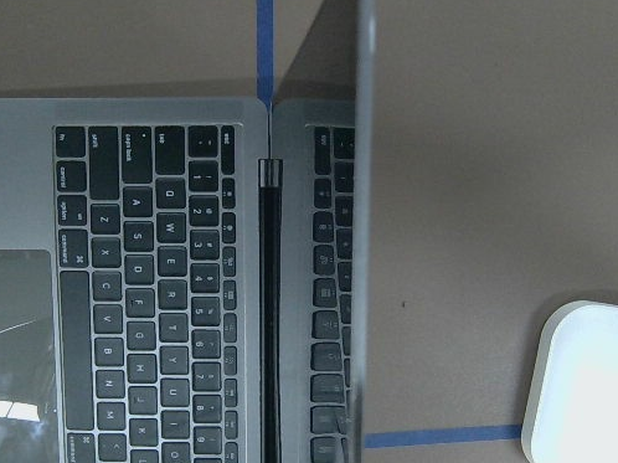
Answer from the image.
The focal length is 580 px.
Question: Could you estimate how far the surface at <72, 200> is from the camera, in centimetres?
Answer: The surface at <72, 200> sits about 33.7 centimetres away.

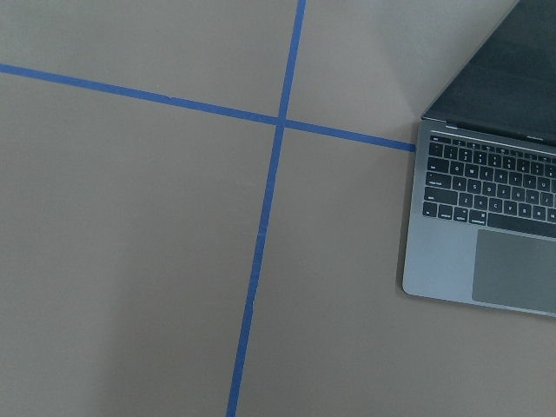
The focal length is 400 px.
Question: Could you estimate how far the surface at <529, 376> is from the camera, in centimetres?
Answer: The surface at <529, 376> sits about 47.5 centimetres away.

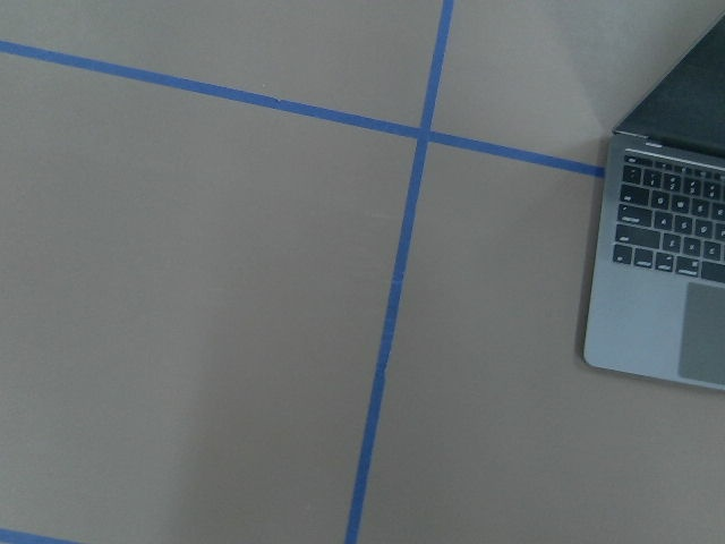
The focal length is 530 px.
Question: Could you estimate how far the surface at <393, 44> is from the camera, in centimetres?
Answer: The surface at <393, 44> sits about 48.6 centimetres away.

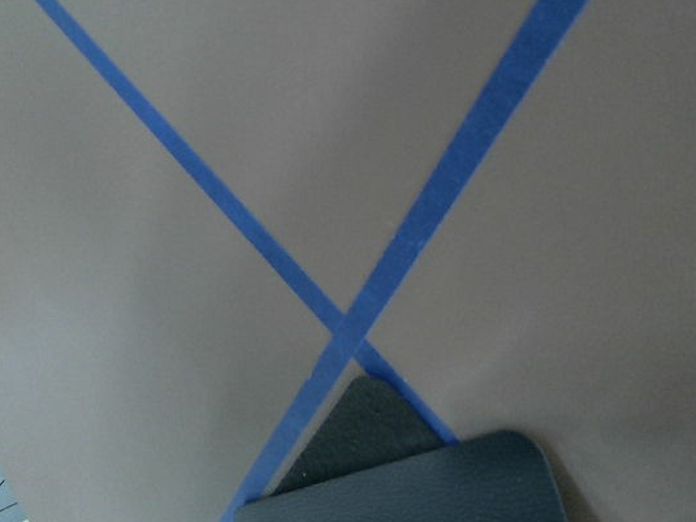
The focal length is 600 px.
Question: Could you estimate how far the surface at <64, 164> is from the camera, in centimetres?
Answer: The surface at <64, 164> sits about 30.4 centimetres away.

